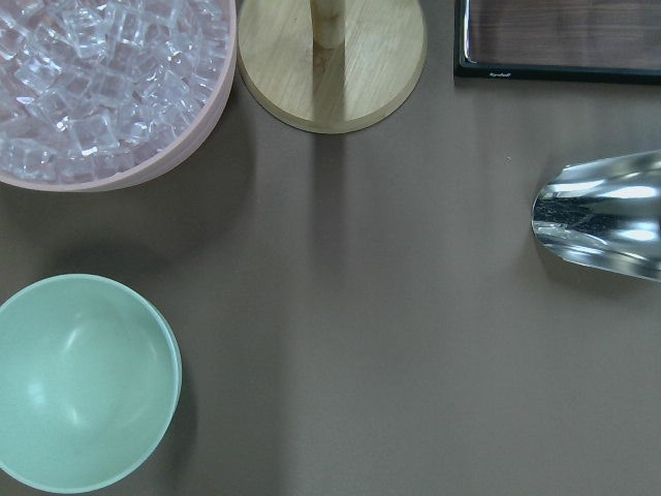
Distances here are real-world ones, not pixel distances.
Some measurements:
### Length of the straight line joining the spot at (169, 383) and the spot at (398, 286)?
7.1 inches.

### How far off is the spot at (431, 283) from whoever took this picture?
14.3 inches.

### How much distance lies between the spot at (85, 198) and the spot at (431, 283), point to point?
10.8 inches.

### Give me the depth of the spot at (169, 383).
13.4 inches.

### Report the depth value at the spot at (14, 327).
12.8 inches.

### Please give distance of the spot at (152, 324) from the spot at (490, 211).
10.4 inches.

